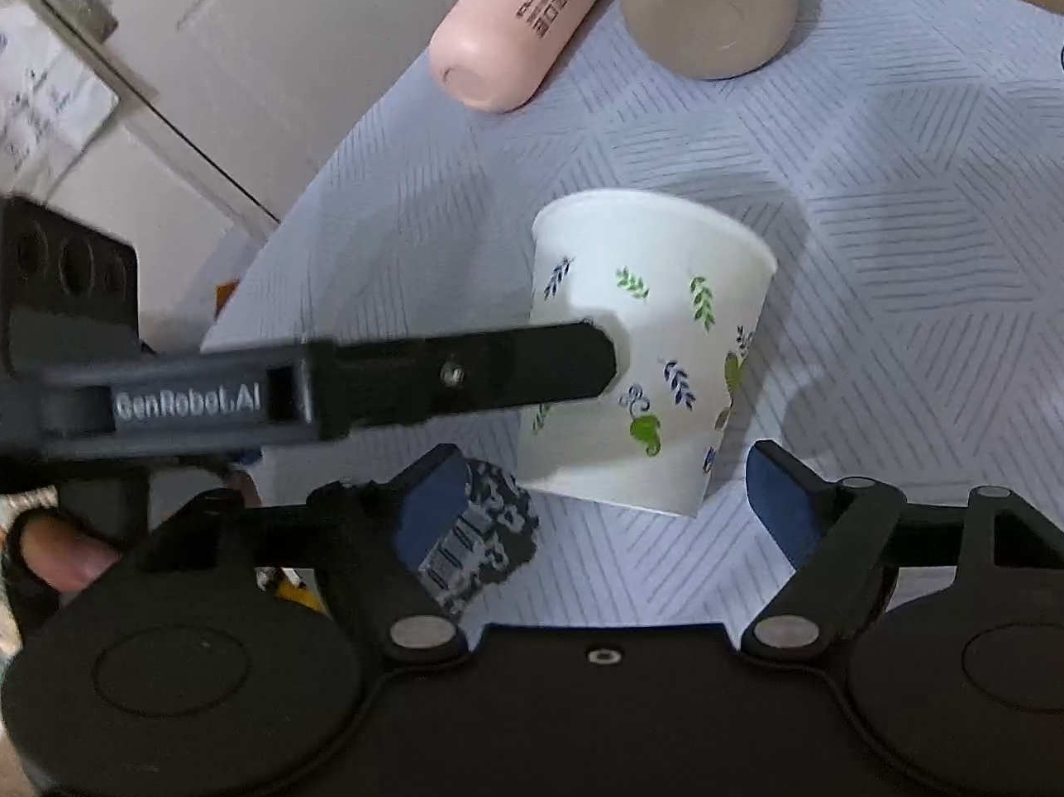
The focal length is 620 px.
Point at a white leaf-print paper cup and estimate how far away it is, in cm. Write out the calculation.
Position in the image: (667, 274)
Opposite edges: (611, 503), (664, 195)
Span in pixels = √((664 − 611)² + (503 − 195)²) = 313 px
True span ≈ 7.8 cm
Depth = focal length × true span ÷ span in pixels = 620 × 7.8 ÷ 313 = 15.5 cm
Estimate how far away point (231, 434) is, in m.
0.094
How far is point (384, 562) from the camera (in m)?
0.071
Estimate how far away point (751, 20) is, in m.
0.222
